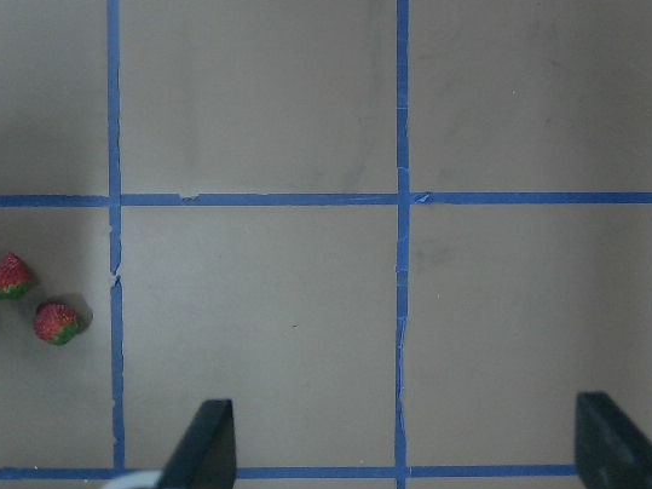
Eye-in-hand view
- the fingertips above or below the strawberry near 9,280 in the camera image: Below.
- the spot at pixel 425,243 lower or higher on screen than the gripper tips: Higher.
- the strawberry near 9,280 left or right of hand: Left.
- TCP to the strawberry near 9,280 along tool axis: 283mm.
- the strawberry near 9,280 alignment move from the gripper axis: Left: 295mm and down: 31mm.
